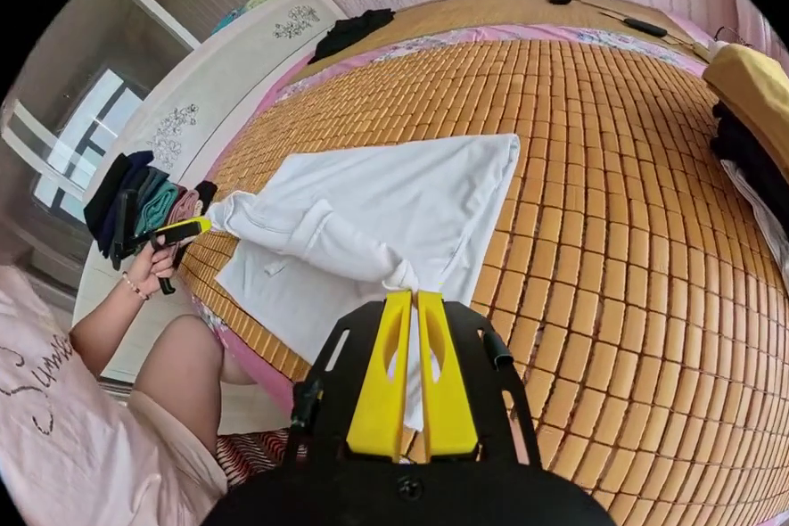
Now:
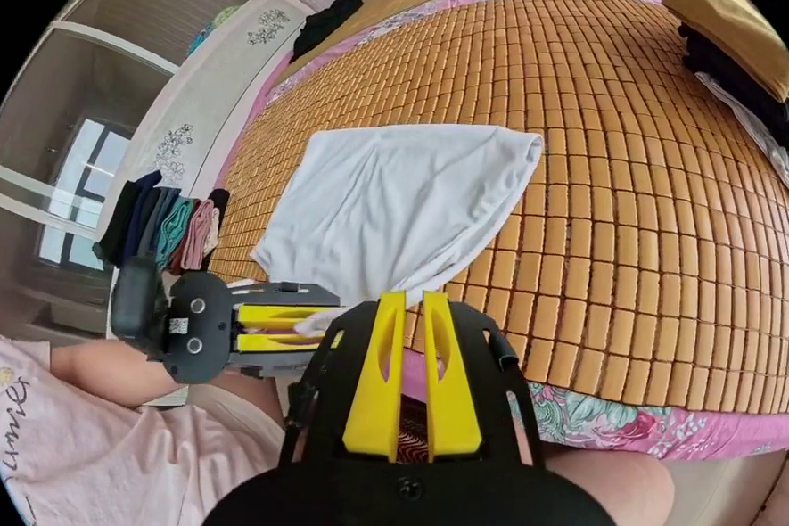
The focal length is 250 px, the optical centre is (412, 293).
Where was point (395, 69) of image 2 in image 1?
[400, 98]
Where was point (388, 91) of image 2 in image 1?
[387, 121]
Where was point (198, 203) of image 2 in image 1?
[183, 192]
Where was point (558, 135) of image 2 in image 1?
[554, 217]
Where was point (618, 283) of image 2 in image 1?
[578, 405]
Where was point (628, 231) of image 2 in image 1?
[605, 348]
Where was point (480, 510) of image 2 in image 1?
on the gripper
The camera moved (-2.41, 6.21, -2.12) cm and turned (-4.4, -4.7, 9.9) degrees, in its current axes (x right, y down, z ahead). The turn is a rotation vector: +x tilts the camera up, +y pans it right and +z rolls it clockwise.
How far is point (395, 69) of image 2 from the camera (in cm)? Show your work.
Match in image 1: (400, 98)
Lens distortion: too large to triangulate
Depth by eye ~ 41.3 cm
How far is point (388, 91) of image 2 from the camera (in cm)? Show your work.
Match in image 1: (387, 121)
Lens distortion: too large to triangulate
Depth by eye ~ 40.5 cm
